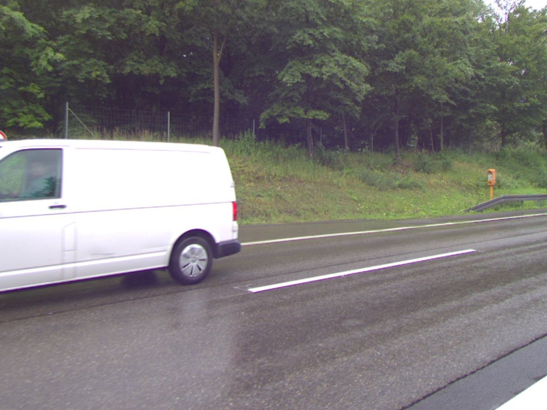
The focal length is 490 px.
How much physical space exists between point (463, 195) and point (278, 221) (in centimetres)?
1365

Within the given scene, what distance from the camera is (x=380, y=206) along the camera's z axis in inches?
800

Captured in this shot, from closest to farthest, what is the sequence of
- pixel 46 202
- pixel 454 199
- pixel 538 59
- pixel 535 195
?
pixel 46 202 → pixel 454 199 → pixel 535 195 → pixel 538 59

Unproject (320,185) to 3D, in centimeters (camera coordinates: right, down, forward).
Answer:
(195, -80, 2049)

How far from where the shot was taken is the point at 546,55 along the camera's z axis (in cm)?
3496

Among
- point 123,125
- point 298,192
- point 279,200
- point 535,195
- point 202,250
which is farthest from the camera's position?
point 535,195

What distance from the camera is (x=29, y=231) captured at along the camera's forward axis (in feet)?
18.1

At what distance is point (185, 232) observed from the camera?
6.83 metres

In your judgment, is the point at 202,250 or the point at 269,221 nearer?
the point at 202,250

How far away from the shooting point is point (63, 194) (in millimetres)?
5859

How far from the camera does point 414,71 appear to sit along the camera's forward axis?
27166 mm

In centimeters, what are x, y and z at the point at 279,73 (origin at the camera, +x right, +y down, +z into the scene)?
(24, -562, 2157)

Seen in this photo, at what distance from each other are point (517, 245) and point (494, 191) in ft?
58.0

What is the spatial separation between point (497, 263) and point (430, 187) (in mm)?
17398

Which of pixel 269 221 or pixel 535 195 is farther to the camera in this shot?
pixel 535 195

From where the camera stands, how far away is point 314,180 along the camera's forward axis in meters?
20.6

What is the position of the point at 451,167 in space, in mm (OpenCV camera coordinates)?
(10969, -2228, 30397)

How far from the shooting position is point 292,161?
22.8 meters

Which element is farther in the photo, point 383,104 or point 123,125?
point 383,104

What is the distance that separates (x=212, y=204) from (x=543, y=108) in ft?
121

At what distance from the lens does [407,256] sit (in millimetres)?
9171

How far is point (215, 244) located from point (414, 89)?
82.0ft

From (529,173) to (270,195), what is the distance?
2348cm
